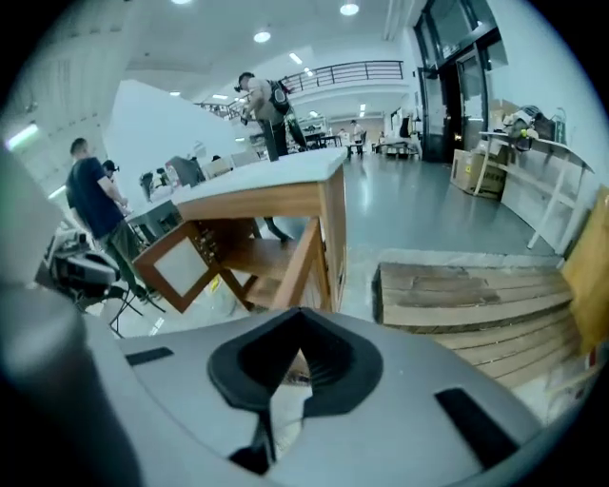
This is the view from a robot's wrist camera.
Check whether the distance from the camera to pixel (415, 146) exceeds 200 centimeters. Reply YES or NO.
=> YES
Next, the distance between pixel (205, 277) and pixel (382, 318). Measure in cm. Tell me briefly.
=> Somewhere around 80.5 centimeters.
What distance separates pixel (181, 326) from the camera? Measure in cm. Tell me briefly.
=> Depth: 82.8 centimeters.
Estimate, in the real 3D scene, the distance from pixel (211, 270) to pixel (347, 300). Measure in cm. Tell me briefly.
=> My estimate is 75.9 centimeters.
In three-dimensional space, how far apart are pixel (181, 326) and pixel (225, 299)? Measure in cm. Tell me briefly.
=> Looks like 53.3 centimeters.
